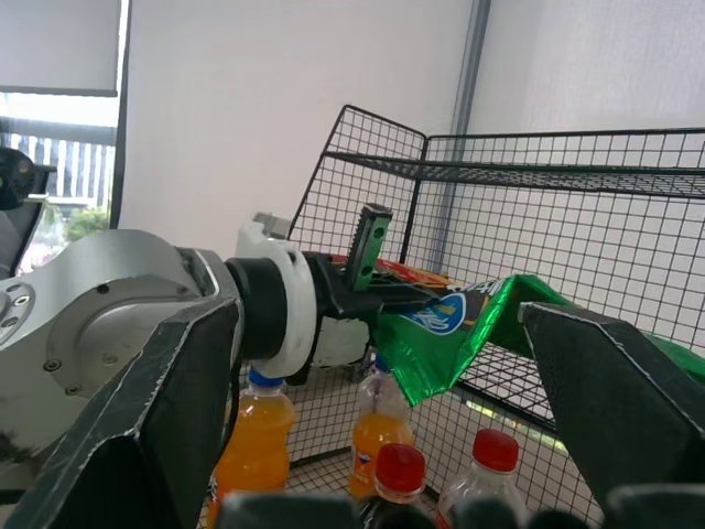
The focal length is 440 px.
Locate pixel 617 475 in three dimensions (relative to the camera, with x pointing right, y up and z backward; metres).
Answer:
(0.045, -0.035, -0.071)

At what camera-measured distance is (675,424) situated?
6.0 cm

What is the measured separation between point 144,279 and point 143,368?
4.10 inches

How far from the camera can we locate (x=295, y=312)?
0.608ft

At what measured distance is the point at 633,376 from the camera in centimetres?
6.7

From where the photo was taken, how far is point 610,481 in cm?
7.3

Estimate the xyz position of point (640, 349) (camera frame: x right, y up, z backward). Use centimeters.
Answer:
(4.8, -1.4, -7.0)

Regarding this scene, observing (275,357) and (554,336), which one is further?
(275,357)

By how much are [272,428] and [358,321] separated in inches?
7.61

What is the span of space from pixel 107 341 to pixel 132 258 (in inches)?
1.28

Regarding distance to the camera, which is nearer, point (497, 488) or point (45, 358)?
point (45, 358)

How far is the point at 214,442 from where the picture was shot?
0.084m

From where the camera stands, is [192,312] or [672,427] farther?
[192,312]

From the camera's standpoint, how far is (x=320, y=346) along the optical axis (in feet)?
0.652

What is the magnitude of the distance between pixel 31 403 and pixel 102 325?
40 mm

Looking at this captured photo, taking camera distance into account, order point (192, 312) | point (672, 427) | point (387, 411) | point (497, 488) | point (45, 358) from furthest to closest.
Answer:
point (387, 411) > point (497, 488) > point (45, 358) > point (192, 312) > point (672, 427)

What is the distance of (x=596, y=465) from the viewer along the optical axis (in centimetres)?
7.6

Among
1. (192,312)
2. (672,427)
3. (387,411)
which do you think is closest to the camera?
(672,427)

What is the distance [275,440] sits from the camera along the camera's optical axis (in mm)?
354

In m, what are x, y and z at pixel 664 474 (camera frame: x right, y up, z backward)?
(0.046, -0.031, -0.062)

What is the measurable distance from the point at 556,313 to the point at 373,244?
0.397 feet

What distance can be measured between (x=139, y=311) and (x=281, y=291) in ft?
0.187

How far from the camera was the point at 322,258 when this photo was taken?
21.3 cm
